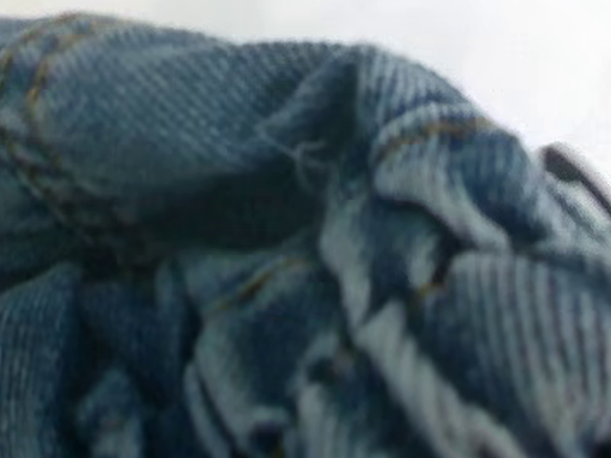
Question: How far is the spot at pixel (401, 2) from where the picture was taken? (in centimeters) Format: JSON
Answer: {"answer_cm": 43.5}

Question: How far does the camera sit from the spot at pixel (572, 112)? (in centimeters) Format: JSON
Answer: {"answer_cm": 47.7}

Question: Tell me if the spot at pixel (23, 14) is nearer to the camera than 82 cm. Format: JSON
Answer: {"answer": true}

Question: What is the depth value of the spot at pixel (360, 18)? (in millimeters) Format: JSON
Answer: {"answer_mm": 420}

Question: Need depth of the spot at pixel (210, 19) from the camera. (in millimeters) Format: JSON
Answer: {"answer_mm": 378}

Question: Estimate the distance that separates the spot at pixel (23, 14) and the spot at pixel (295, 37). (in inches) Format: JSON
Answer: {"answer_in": 4.2}

